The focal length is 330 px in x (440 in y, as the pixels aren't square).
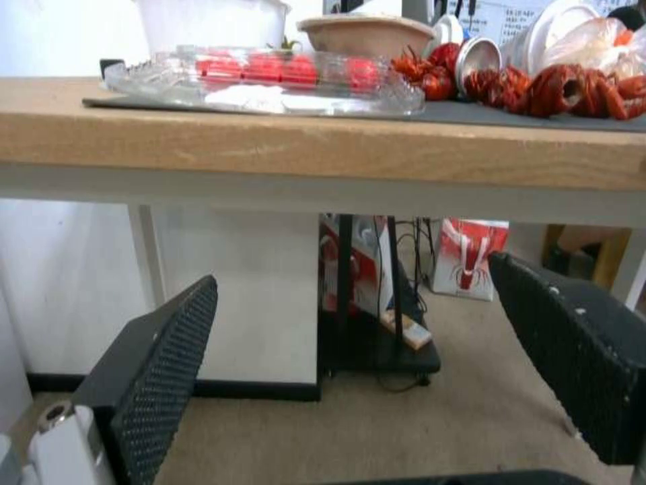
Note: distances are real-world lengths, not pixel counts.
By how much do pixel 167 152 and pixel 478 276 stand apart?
1.58 m

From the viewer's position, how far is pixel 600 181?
0.18m

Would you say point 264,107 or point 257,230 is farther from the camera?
point 257,230

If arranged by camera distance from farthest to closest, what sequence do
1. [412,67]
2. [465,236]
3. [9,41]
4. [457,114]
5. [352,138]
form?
1. [465,236]
2. [9,41]
3. [412,67]
4. [457,114]
5. [352,138]

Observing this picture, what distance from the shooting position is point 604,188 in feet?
0.59

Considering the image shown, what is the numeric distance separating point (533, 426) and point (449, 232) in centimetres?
69.3

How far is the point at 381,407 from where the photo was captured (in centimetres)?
104.2

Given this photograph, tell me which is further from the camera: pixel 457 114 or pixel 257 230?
pixel 257 230

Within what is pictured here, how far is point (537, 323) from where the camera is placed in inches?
3.58

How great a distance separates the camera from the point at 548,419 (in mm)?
1034

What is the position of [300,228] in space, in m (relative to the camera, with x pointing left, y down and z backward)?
(0.069, -0.037, -0.885)

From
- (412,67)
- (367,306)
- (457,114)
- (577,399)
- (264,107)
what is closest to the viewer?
(577,399)

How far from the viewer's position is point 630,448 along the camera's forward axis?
6.9 cm

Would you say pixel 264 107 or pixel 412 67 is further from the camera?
pixel 412 67

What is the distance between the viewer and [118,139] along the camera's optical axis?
0.583 ft

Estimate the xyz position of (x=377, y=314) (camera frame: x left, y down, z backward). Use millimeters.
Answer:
(-192, 189, -1226)

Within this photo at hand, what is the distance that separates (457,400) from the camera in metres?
1.08

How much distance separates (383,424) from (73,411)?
40.40 inches

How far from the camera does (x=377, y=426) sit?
0.99 meters

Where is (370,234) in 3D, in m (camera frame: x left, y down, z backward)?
(-0.147, -0.030, -1.091)

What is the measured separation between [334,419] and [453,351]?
55.6 cm

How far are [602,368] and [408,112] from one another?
0.15 meters

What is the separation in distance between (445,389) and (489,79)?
0.96m
